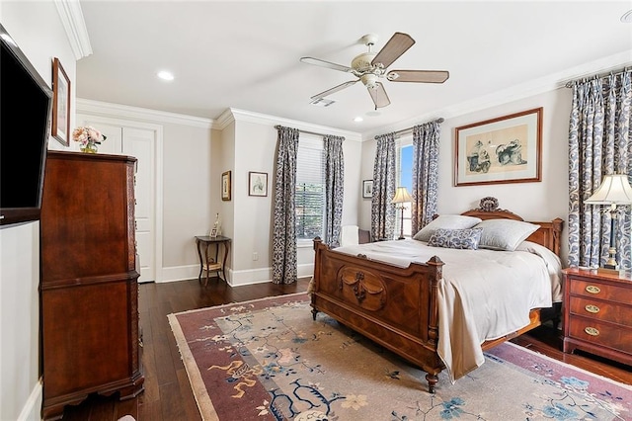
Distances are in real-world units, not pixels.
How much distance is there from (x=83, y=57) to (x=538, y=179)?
4.95 m

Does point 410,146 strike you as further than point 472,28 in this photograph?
Yes

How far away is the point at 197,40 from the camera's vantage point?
2.60 meters

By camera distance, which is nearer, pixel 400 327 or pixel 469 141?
pixel 400 327

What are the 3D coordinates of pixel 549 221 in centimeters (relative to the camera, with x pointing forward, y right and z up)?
(329, 259, -13)

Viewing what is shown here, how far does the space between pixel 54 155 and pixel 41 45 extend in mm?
684

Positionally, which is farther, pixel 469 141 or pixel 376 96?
pixel 469 141

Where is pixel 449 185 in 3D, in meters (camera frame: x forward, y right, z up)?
(4.32, 1.95, 0.37)

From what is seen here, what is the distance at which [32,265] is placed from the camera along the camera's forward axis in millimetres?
1645

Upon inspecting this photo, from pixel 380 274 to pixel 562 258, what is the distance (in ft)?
7.30

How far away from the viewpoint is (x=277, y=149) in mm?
4938

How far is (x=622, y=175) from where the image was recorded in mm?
2580

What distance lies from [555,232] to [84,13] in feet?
15.6

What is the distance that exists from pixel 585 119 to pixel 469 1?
1.93 metres

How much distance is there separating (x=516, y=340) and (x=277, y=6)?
3.66 meters

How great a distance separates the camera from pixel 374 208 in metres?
5.39

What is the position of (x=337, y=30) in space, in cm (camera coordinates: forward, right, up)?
(240, 17, 146)

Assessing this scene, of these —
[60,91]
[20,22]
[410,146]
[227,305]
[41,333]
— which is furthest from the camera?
[410,146]

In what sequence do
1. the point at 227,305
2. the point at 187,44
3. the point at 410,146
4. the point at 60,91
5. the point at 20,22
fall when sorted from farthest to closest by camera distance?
the point at 410,146 > the point at 227,305 > the point at 187,44 > the point at 60,91 > the point at 20,22

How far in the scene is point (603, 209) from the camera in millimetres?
2838

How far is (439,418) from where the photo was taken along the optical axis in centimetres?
179

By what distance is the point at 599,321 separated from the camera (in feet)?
8.25

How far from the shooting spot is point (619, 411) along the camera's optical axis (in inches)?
73.5
